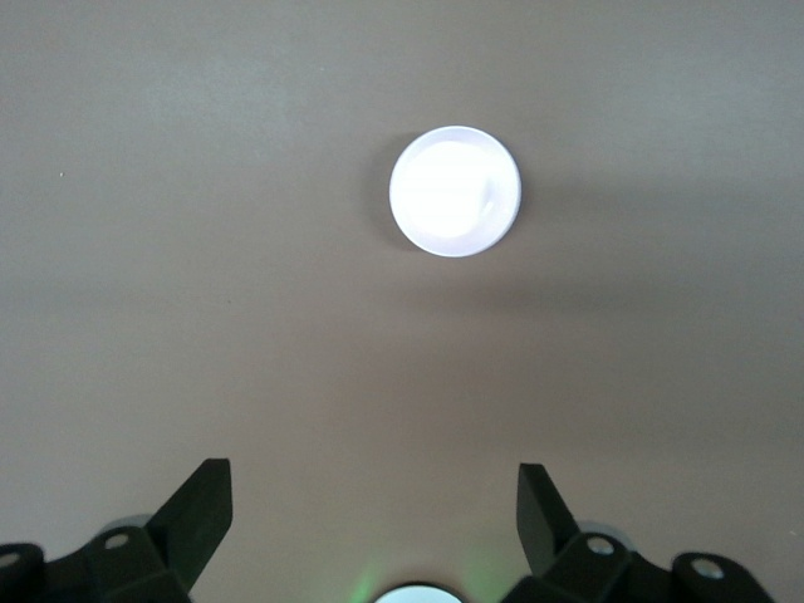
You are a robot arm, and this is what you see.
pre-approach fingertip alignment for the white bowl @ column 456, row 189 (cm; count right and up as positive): [+6.0, +15.1]
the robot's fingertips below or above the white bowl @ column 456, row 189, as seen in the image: below
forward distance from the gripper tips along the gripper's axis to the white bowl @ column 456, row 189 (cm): 33.7
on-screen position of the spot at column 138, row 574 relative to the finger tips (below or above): below
